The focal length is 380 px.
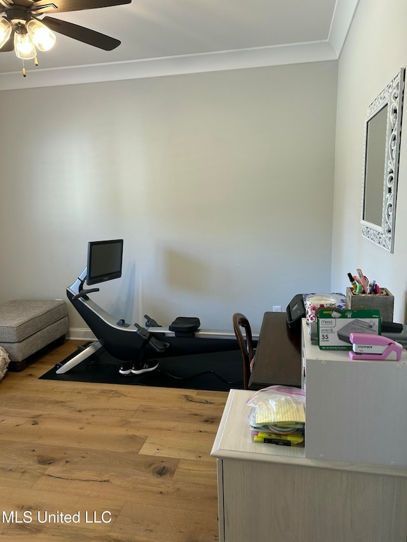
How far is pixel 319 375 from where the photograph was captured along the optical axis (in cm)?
99

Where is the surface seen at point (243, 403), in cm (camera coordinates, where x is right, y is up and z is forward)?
(14, -46, 134)

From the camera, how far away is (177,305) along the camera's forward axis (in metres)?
3.84

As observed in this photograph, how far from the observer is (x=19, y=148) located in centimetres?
386

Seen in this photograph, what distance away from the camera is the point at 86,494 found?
1.87 m

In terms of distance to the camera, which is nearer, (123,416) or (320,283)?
(123,416)

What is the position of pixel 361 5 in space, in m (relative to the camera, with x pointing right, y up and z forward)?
(0.87, 1.47, 2.12)

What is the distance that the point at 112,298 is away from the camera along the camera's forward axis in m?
3.94

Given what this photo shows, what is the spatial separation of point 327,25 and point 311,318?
101 inches

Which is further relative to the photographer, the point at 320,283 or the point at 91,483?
the point at 320,283

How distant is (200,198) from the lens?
362cm

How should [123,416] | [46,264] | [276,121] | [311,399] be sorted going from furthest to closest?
[46,264] > [276,121] > [123,416] > [311,399]

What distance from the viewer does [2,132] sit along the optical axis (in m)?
3.88

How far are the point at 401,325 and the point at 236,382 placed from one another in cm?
200

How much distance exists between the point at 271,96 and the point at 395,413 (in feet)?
9.99

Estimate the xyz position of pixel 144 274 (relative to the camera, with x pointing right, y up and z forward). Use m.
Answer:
(-0.59, -0.04, 3.84)

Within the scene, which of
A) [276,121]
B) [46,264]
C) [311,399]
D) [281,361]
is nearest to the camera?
[311,399]

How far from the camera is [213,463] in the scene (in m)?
2.04

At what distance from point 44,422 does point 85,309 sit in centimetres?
96

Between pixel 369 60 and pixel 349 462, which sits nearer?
pixel 349 462

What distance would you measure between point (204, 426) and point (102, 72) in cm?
318

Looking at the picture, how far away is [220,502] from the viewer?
113 cm

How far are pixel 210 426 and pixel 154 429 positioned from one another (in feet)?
1.15
